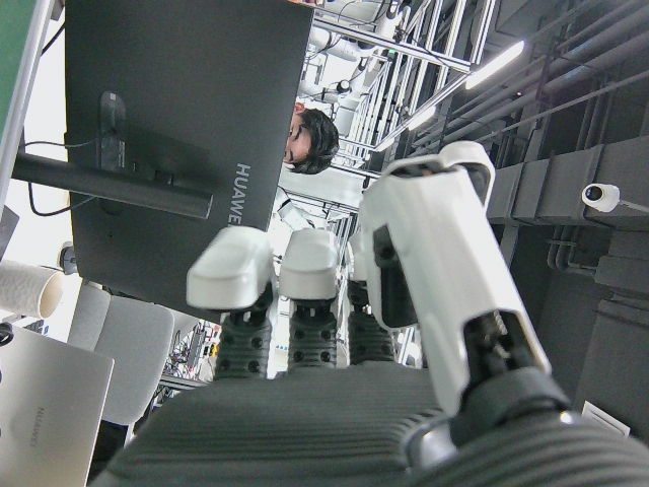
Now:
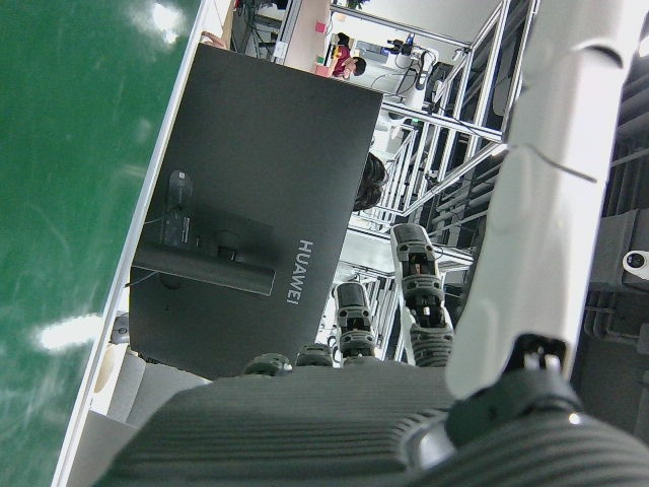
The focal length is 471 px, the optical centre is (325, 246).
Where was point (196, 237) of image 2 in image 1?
[132, 162]
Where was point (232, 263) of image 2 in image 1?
[168, 187]
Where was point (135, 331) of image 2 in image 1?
[81, 258]
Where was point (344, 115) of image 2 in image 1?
[274, 31]
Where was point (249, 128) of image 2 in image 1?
[178, 45]
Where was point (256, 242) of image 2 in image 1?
[193, 166]
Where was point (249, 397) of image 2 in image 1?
on the gripper
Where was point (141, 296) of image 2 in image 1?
[82, 223]
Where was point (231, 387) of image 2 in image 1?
on the gripper
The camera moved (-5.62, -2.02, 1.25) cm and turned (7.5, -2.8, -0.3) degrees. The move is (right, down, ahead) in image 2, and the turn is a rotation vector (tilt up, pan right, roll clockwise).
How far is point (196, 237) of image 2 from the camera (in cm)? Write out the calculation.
Same point in image 1: (132, 162)
Lens distortion: small
Without the rotation = (132, 162) rotated by (-7.5, 2.8, 0.3) degrees = (161, 225)
Parallax in x = 161 − 196 = -35 px
Pixels from centre = 161 − 325 = -164 px
Depth = (focal length × move right − pixels from centre × move ahead) / parallax = (471 × (-5.62) − (-164) × 1.25) / (-35) = (-2647.02 − (-205)) / (-35) = -2442.02 / (-35) = 69.8 cm
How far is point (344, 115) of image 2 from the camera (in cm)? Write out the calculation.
Same point in image 1: (274, 31)
Lens distortion: small
Without the rotation = (274, 31) rotated by (-7.5, 2.8, 0.3) degrees = (300, 102)
Parallax in x = 300 − 344 = -44 px
Pixels from centre = 300 − 325 = -25 px
Depth = (focal length × move right − pixels from centre × move ahead) / parallax = (471 × (-5.62) − (-25) × 1.25) / (-44) = (-2647.02 − (-31.25)) / (-44) = -2615.77 / (-44) = 59.4 cm
